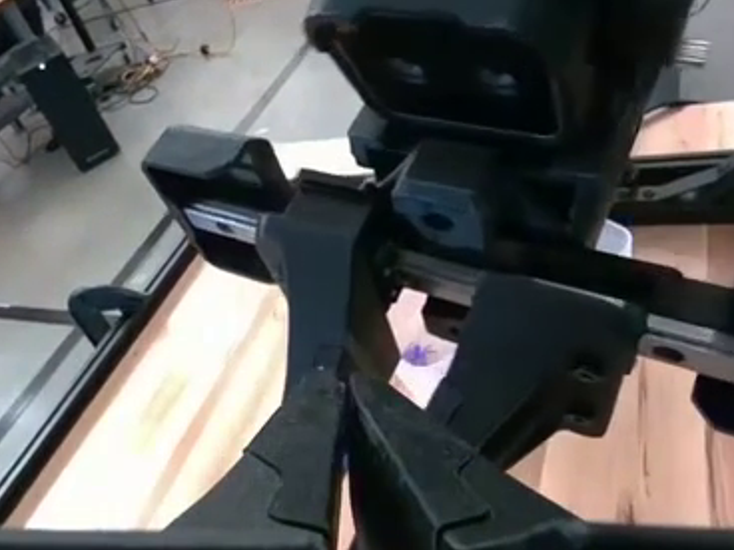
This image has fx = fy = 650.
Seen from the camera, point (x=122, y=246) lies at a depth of 2.65 m.
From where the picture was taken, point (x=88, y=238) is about 2.80 m away.
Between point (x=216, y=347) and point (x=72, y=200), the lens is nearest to point (x=216, y=347).
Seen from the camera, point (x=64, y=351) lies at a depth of 2.21 m.
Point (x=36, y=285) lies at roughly 2.61 m from the camera.
